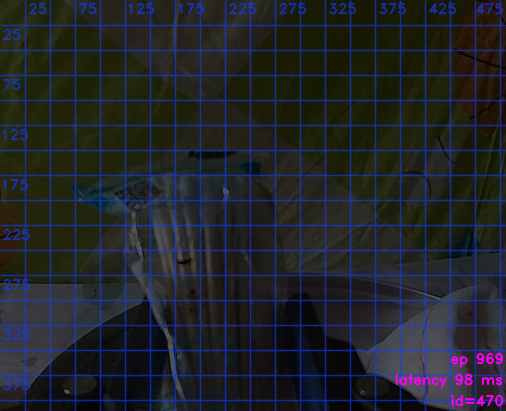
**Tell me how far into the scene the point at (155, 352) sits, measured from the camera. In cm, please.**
The depth is 9.6 cm.

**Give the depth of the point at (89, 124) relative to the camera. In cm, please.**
I'd estimate 31.0 cm.

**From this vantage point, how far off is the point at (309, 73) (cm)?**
Depth: 33.9 cm.

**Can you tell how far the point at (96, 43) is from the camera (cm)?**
The point at (96, 43) sits about 28.4 cm away.

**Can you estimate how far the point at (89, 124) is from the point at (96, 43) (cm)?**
~6.4 cm

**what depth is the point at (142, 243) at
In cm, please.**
That's 11.1 cm.

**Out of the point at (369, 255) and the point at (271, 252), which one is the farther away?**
The point at (369, 255) lies farther out.

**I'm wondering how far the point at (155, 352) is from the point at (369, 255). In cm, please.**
I'd say 34.9 cm.

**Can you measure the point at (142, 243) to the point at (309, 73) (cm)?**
26.9 cm

